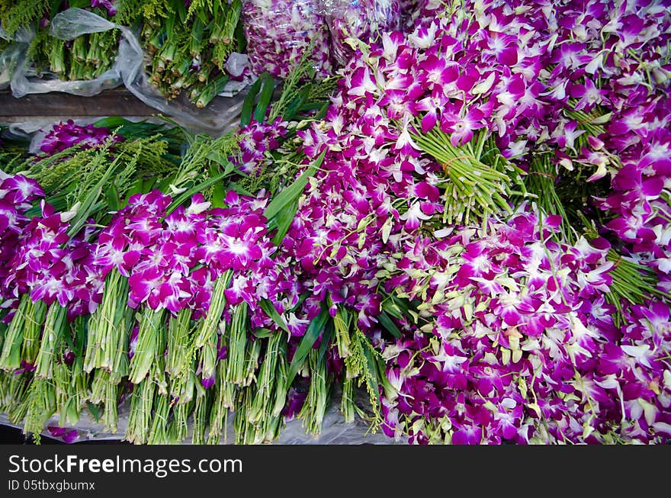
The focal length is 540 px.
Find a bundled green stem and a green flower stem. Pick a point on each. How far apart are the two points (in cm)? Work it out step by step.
Bundled green stem: pixel (471, 176), depth ≈ 65.1 cm
Green flower stem: pixel (110, 328), depth ≈ 74.9 cm
Difference in the image plane ≈ 51.7 cm
Depth difference = 74.9 − 65.1 = 9.8 cm
Distance = √(difference in the image plane² + depth difference²) = √(51.7² + 9.8²) = 52.6 cm
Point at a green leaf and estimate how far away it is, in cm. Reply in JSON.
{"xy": [306, 344], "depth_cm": 77.9}
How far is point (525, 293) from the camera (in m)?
0.62
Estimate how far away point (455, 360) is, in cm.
67.2
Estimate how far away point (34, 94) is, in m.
1.16
